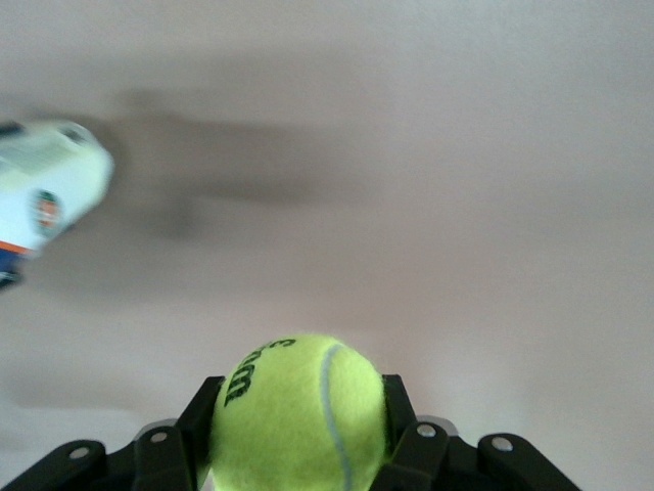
Who is nearer to the camera, the spot at pixel 220,445 or the can at 46,193? -> The spot at pixel 220,445.
Who is nearer to the camera, the spot at pixel 461,370 or the ball at 301,414? -> The ball at 301,414.
Who is nearer to the camera, the spot at pixel 428,459 or the spot at pixel 235,166? -> The spot at pixel 428,459.
Who is nearer to the camera, the spot at pixel 196,435 or the spot at pixel 552,41? -> The spot at pixel 196,435.
From this vantage point, how far off is the spot at pixel 447,355? -> Approximately 49.8 cm.
